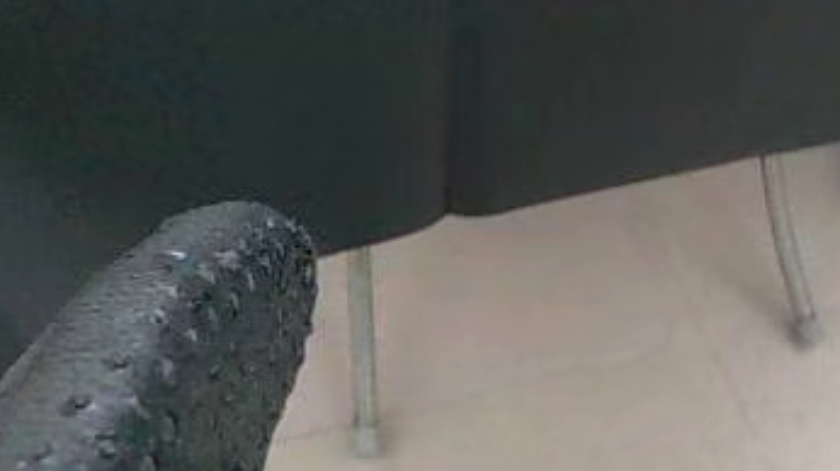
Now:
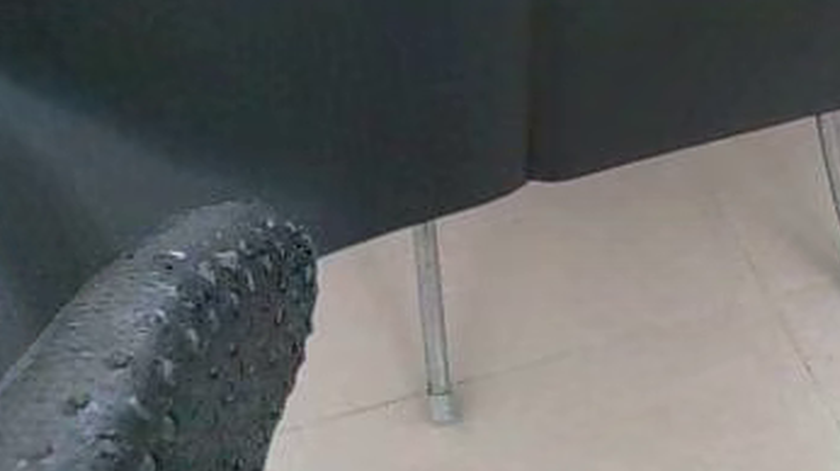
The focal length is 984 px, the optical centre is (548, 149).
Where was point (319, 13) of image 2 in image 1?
[219, 28]
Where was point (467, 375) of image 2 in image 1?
[395, 408]
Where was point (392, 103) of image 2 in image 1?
[298, 127]
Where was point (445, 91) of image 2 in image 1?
[357, 116]
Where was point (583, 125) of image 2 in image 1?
[506, 158]
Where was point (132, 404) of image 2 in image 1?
on the gripper
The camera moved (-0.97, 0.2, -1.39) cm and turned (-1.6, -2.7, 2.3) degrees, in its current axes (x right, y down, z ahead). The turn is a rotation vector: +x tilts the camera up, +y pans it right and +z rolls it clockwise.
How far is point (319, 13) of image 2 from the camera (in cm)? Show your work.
In image 1: (219, 28)
Lens distortion: small
Corrected for the turn = (219, 28) rotated by (1.6, 2.7, -2.3) degrees = (264, 14)
Parallax in x = 264 - 319 = -55 px
Pixels from centre = 264 - 548 = -284 px
Depth = (focal length * move right - pixels from centre * move ahead) / parallax = (984 * (-0.97) - (-284) * (-1.39)) / (-55) = (-954.48 - 394.76) / (-55) = -1349.24 / (-55) = 24.5 cm
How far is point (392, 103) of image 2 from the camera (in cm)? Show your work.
In image 1: (298, 127)
Lens distortion: small
Corrected for the turn = (298, 127) rotated by (1.6, 2.7, -2.3) degrees = (345, 109)
Parallax in x = 345 - 392 = -47 px
Pixels from centre = 345 - 548 = -203 px
Depth = (focal length * move right - pixels from centre * move ahead) / parallax = (984 * (-0.97) - (-203) * (-1.39)) / (-47) = (-954.48 - 282.17) / (-47) = -1236.65 / (-47) = 26.3 cm
